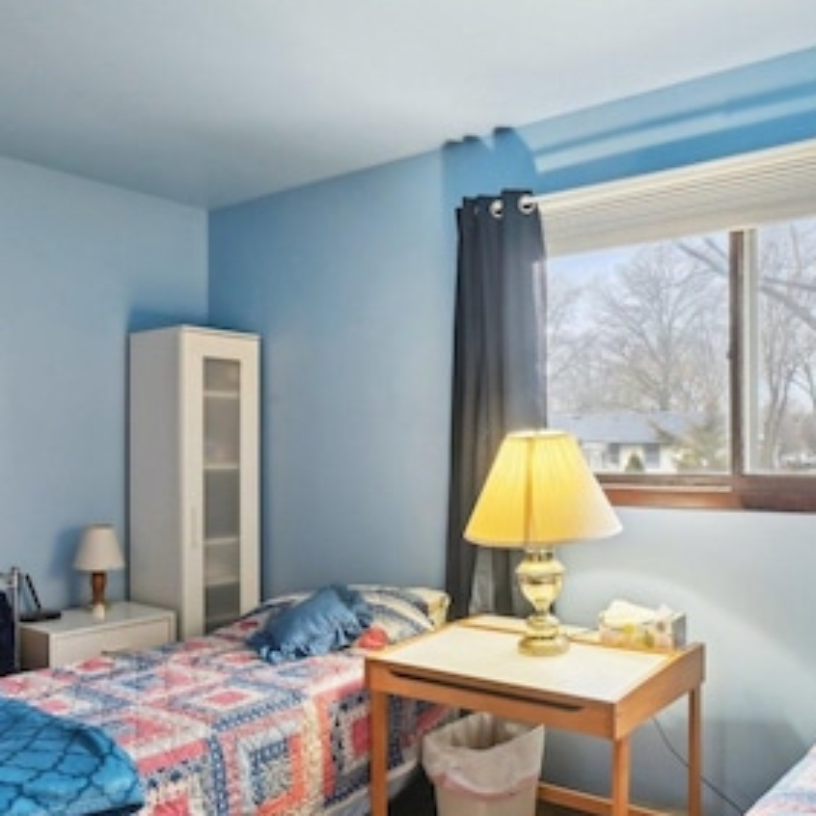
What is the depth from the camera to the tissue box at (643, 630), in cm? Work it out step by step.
Edge pixels: (599, 635), (686, 631)
True size across the line of sight ≈ 25.9 cm
Apparent size = √((686 − 599)² + (635 − 631)²) = 87 px
Focal length ≈ 870 px
Depth = focal length × true size ÷ apparent size = 870 × 25.9 ÷ 87 = 259.0 cm
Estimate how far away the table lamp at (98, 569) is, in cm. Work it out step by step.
Edge pixels: (98, 524), (98, 618)
True size across the line of sight ≈ 38.9 cm
Apparent size = 618 − 524 = 94 px
Depth = focal length × true size ÷ apparent size = 870 × 38.9 ÷ 94 = 360.0 cm
